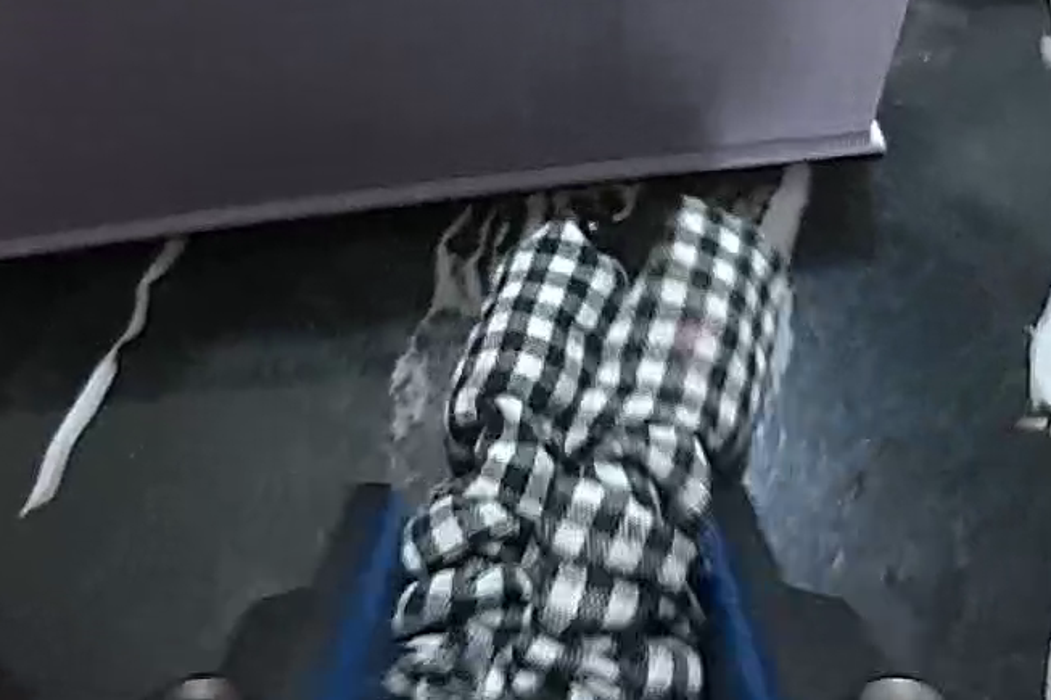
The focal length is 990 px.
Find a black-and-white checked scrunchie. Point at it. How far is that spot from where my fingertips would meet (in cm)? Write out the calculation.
Where the fingertips would meet: at (560, 524), depth ≈ 12.9 cm
Black-and-white checked scrunchie: at (602, 398), depth ≈ 12.1 cm
Ahead = object depth − fingertip depth = 12.1 − 12.9 = -0.8 cm
Right of the fingertips ≈ 0.5 cm
Down from the fingertips ≈ -1.8 cm
Straight-line distance = √(ahead² + right² + down²) = √((-0.8)² + 0.5² + (-1.8)²) = 2.0 cm
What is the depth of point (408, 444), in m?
0.140
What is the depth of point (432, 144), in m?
0.155
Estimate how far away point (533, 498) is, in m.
0.113
